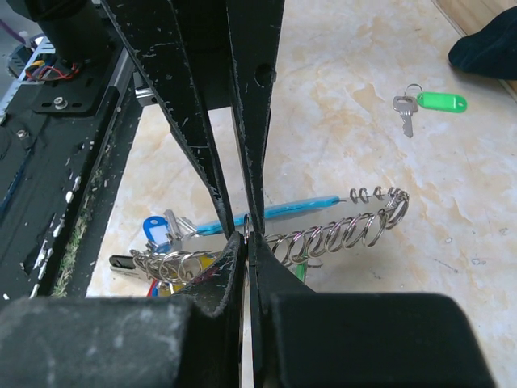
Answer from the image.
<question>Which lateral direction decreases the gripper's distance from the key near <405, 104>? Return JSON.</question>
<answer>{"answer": "right"}</answer>
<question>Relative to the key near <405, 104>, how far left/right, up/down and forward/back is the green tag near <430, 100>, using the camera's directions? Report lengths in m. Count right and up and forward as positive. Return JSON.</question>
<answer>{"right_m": 0.025, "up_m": 0.004, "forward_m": -0.002}</answer>
